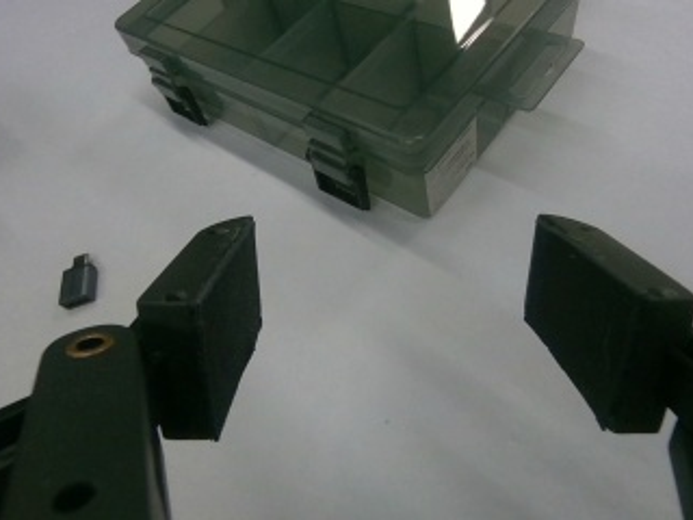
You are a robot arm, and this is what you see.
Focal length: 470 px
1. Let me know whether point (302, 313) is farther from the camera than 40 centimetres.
no
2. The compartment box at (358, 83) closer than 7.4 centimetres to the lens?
no
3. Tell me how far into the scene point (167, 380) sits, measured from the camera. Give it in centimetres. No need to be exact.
7
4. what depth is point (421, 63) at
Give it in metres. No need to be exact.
0.19
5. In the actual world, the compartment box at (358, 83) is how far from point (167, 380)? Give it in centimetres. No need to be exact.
14
